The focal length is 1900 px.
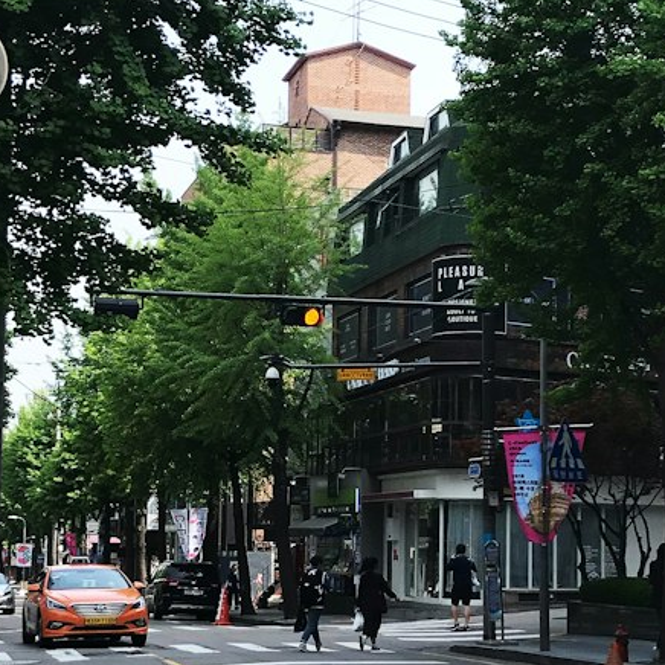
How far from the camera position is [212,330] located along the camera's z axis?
5289 cm

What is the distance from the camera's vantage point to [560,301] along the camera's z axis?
55.2 m

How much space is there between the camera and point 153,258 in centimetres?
2138

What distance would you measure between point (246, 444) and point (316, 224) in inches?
259

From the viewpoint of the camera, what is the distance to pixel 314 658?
104 ft

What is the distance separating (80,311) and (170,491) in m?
40.7

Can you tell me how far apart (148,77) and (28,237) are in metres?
2.13

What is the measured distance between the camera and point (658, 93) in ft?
80.9

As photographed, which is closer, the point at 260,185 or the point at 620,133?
the point at 620,133

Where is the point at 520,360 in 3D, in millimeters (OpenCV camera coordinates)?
(5992, 894, 60299)

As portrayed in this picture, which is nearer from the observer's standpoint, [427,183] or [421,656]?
[421,656]

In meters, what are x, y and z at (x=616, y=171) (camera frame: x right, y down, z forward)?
(4.06, -2.30, 27.01)

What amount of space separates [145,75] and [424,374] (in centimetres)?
4394

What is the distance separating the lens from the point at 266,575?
206 ft

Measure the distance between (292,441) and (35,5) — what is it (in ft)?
119

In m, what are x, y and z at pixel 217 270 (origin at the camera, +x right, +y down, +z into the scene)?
(-3.13, -1.68, 51.57)

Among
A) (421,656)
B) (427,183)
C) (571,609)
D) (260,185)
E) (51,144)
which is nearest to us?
(51,144)

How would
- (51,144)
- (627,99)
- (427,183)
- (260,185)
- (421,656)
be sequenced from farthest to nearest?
1. (427,183)
2. (260,185)
3. (421,656)
4. (627,99)
5. (51,144)

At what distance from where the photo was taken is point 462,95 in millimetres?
29259

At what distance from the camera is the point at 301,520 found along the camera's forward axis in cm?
7811

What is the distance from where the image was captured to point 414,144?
239 feet

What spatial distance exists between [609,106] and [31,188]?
36.6 ft

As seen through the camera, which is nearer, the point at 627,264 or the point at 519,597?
the point at 627,264
